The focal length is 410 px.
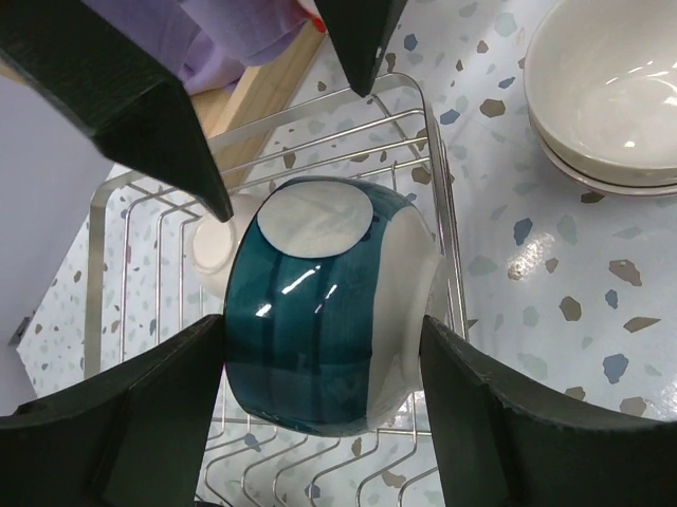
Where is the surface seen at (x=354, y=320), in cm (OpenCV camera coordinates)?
(0.3, 2.0, 13.2)

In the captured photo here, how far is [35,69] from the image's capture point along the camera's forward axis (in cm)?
8.9

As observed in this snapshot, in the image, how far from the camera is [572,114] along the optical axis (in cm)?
24.6

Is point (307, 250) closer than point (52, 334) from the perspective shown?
Yes

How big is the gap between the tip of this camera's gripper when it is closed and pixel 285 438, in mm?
257

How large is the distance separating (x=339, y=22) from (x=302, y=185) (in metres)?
0.07

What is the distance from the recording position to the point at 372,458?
320mm

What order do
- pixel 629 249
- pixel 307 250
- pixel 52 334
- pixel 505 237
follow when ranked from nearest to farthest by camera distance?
pixel 307 250 → pixel 629 249 → pixel 505 237 → pixel 52 334

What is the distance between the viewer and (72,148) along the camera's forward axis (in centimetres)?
52.1

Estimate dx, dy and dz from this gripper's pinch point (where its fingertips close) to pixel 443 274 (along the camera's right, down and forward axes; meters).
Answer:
(0.047, -0.018, 0.014)

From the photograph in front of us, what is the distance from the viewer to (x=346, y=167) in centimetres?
36.6

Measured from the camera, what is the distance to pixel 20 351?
609mm

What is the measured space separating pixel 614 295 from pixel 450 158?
14.7 centimetres

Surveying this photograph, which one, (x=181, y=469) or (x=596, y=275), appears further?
(x=596, y=275)

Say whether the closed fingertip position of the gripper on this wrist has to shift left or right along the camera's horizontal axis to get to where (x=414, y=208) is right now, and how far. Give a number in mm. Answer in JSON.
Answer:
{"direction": "right", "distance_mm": 35}

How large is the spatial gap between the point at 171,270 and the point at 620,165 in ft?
1.41

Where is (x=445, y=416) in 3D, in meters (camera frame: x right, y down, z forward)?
(0.027, 0.043, 0.109)

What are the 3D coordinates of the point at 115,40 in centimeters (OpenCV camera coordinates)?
(-5.3, -5.0, 9.5)

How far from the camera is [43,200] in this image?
538mm

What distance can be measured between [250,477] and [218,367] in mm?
296

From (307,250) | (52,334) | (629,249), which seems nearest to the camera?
(307,250)

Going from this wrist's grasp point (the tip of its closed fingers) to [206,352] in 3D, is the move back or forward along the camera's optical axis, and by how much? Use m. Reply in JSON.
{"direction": "back", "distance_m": 0.024}

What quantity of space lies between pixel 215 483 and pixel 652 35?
48.5cm

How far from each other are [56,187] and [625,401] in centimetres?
64.8

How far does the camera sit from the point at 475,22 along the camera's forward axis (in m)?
0.32

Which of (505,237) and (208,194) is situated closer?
(208,194)

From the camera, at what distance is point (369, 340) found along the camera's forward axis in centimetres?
13.3
